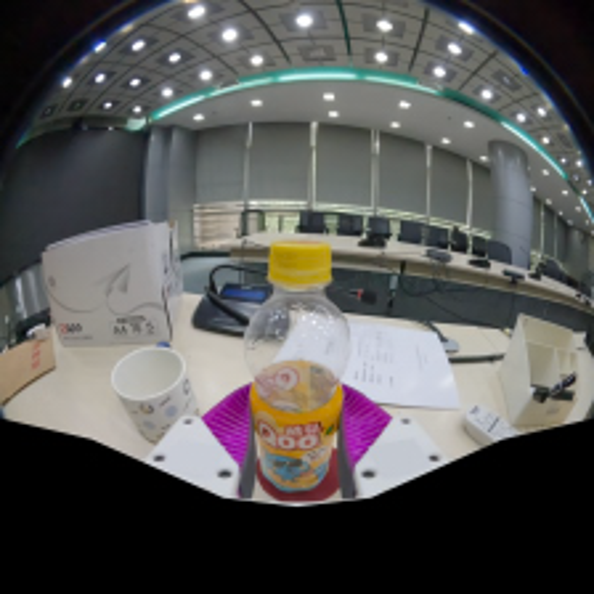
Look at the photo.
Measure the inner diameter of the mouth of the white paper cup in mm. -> 88 millimetres
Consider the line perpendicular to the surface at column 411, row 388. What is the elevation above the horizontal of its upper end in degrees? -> 88 degrees
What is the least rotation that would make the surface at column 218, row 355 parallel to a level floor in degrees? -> 0 degrees
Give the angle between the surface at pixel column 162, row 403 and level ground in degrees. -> 89 degrees
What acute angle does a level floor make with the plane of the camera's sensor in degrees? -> 69 degrees
